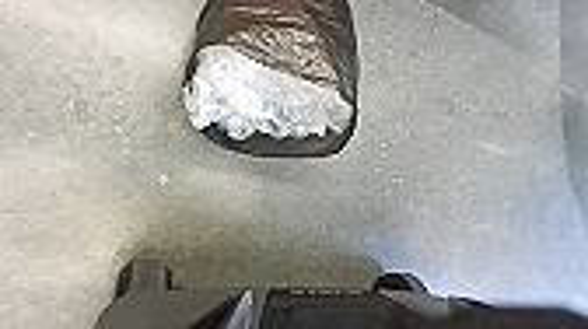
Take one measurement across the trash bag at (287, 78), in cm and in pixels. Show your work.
Physical size ≈ 23.7 cm
Edge pixels: (187, 78), (355, 78)
Size in the image = 355 − 187 = 168 px
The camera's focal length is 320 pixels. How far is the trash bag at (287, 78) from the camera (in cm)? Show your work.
Distance from the camera = focal length × physical size ÷ size in the image = 320 × 23.7 ÷ 168 = 45.1 cm
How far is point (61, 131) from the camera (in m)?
0.529
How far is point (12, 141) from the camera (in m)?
0.502
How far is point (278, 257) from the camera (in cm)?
69.7
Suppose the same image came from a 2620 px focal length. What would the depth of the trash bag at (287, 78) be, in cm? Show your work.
Distance from the camera = focal length × physical size ÷ size in the image = 2620 × 23.7 ÷ 168 = 369.6 cm
